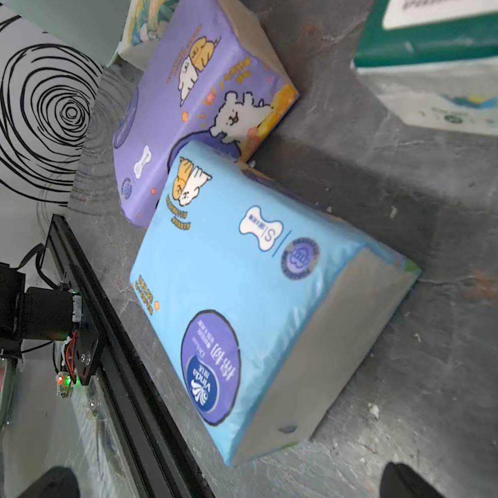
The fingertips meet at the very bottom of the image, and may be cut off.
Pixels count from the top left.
To reach the light blue pack at pixel column 269, row 290, the hand has to go right.
Only counting the approach direction, the light blue pack at pixel column 269, row 290 is forward of the fingertip plane by 5.0 cm.
In tool coordinates, the vertical delta from the gripper's pointing axis to the light blue pack at pixel column 269, row 290 is 3.2 cm up.
